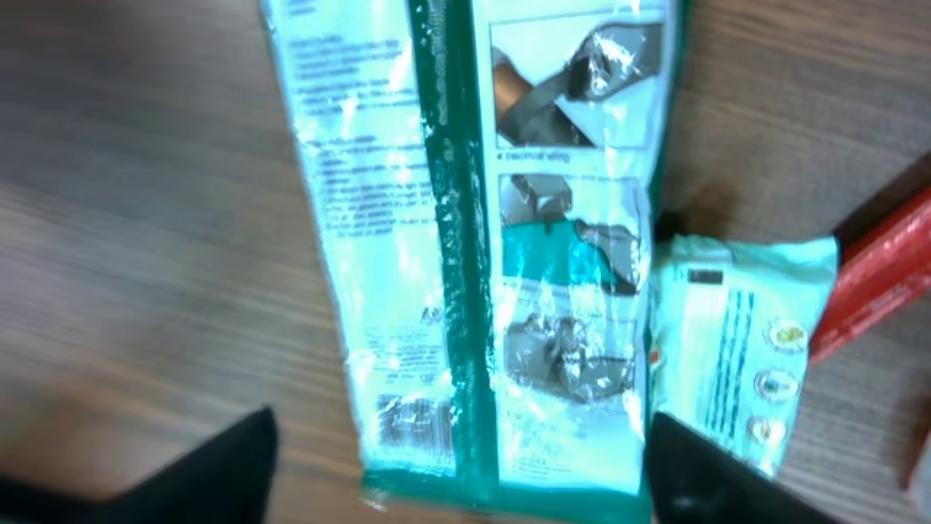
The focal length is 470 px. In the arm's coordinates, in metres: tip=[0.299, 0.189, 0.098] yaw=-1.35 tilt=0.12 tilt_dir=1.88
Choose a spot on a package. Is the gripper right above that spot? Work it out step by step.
Package: pixel (742, 293)
Going straight down, the gripper lands at: (484, 283)
Offset right in the picture: about 0.084 m
Offset up in the picture: about -0.003 m
Picture right, in the arm's axes = (cos(yaw), sin(yaw)) = (cos(-1.35), sin(-1.35)) = (0.219, -0.976)
Picture up, in the arm's axes = (-sin(yaw), cos(yaw)) = (0.976, 0.219)
Move = offset right * picture right + offset up * picture up = 0.084 * (0.219, -0.976) + (-0.003) * (0.976, 0.219) = (0.015, -0.083) m
Target = tip + move = (0.299, 0.189) + (0.015, -0.083) = (0.314, 0.106) m
Length of the move = sqrt(0.015^2 + (-0.083)^2) = 0.084 m
Lined up (within 0.02 m)? 0.084 >= 0.02, so no
